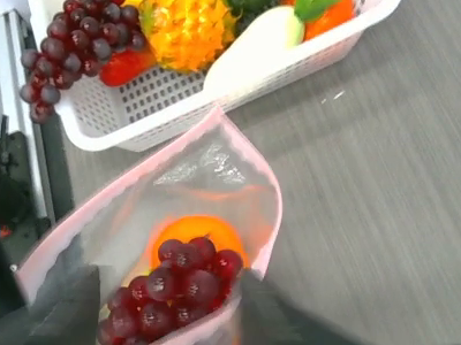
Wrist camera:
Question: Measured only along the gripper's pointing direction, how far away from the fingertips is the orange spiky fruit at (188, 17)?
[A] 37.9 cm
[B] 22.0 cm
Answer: [A] 37.9 cm

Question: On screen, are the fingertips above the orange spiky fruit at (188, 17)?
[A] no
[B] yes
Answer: [A] no

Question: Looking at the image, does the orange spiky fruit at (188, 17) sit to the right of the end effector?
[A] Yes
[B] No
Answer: [A] Yes

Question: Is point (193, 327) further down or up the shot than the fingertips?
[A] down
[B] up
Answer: [A] down

